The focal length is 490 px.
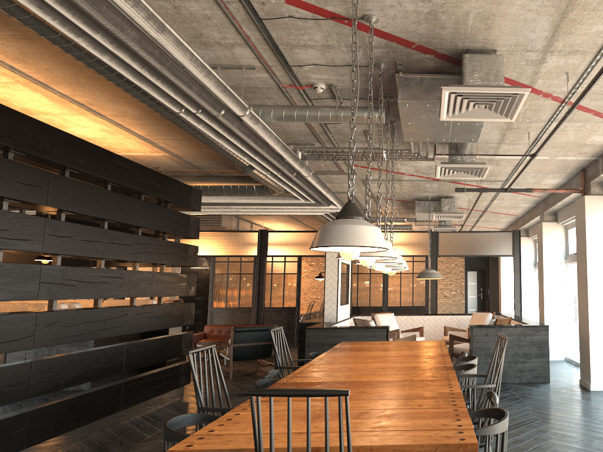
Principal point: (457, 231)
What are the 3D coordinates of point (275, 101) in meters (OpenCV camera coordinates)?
(-1.68, -1.20, 4.52)

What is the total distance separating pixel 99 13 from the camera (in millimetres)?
2376

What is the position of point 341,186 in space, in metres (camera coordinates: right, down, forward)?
(-1.94, -0.75, 8.26)

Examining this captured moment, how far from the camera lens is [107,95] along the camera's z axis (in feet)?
14.3

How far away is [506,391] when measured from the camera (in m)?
6.55

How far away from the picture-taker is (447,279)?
16.2 m

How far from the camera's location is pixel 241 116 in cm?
377

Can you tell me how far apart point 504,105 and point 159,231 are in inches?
181

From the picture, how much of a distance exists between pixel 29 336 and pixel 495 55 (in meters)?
4.24

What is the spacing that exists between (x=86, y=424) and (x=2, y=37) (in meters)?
3.35

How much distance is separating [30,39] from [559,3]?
3596 mm

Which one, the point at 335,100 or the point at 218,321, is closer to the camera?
the point at 335,100

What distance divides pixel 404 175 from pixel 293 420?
558cm

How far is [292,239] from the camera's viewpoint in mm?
11341

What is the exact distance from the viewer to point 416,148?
238 inches

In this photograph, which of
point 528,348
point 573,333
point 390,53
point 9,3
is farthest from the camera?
point 573,333

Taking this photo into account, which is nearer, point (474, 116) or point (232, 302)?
point (474, 116)

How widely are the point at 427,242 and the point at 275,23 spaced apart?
27.8 ft

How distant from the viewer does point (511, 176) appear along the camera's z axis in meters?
7.58

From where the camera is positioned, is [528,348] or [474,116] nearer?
[474,116]

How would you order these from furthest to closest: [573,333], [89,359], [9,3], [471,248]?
[471,248]
[573,333]
[89,359]
[9,3]

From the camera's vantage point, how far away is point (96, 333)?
4664mm

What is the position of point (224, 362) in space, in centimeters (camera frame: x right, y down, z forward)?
(-440, 250, 927)
